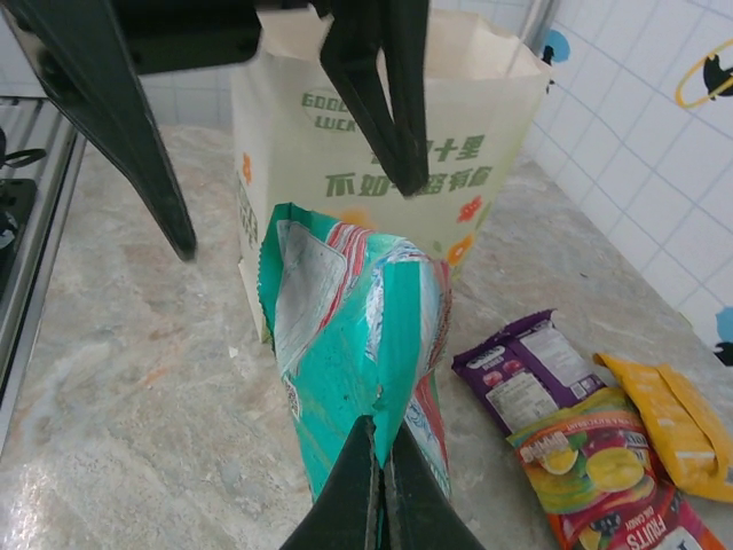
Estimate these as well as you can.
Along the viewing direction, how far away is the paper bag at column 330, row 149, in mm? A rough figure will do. 280 millimetres
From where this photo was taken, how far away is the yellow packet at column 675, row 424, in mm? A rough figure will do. 376 millimetres
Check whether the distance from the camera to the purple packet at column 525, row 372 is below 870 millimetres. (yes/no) yes
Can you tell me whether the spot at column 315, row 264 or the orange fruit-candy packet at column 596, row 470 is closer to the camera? the spot at column 315, row 264
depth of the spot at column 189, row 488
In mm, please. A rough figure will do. 324 millimetres
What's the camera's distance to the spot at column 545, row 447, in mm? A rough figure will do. 353 millimetres
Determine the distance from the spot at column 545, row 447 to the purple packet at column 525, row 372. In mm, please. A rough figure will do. 77 millimetres
